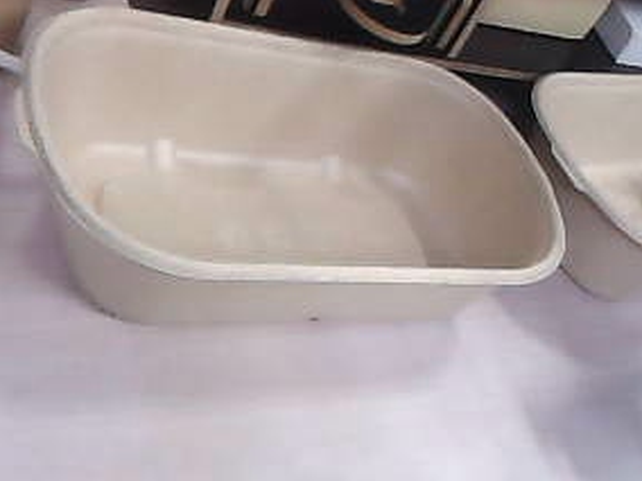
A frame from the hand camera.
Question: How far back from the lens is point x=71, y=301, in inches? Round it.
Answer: about 13 inches

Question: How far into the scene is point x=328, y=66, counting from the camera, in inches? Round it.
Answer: about 15 inches

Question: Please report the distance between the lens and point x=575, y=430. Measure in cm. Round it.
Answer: about 37 centimetres

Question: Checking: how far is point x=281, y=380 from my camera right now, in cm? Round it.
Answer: about 34 centimetres

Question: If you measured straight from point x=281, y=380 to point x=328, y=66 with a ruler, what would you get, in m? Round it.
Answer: about 0.12 metres

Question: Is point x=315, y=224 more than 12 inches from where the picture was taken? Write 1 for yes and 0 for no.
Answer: 1

